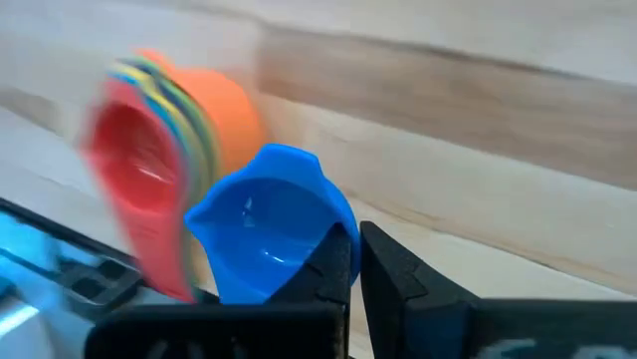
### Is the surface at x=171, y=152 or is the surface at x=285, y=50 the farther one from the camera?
The surface at x=285, y=50

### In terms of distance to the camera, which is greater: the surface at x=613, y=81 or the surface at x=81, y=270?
The surface at x=81, y=270

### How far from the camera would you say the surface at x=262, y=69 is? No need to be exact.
19 cm

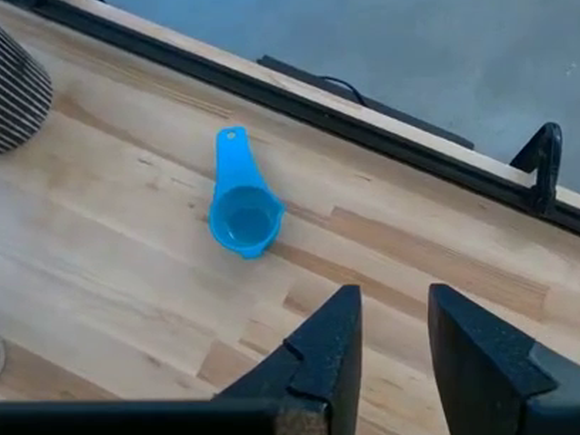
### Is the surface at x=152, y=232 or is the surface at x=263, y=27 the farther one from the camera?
The surface at x=263, y=27

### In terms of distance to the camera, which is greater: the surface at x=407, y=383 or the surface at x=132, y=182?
The surface at x=132, y=182

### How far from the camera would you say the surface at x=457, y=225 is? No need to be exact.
45 cm

